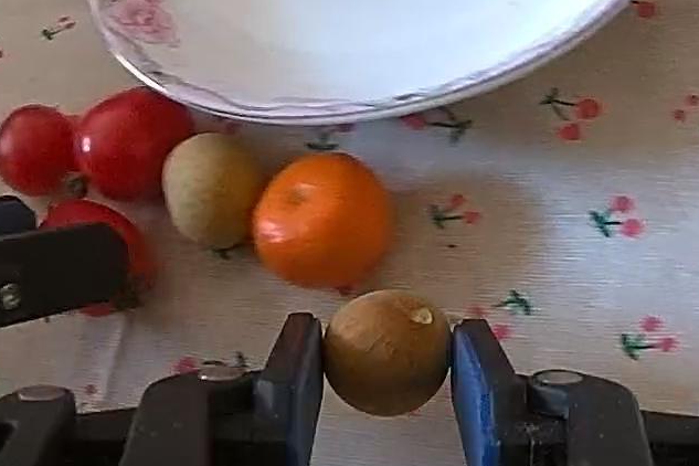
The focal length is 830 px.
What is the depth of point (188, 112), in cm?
23.0
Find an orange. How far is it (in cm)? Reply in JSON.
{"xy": [320, 220], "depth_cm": 19.2}
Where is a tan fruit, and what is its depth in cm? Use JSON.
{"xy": [212, 187], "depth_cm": 20.3}
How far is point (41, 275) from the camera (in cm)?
16.8
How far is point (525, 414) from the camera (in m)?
0.10
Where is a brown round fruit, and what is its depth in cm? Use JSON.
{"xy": [385, 351], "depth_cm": 13.1}
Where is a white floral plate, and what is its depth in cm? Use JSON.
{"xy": [374, 31], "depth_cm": 23.6}
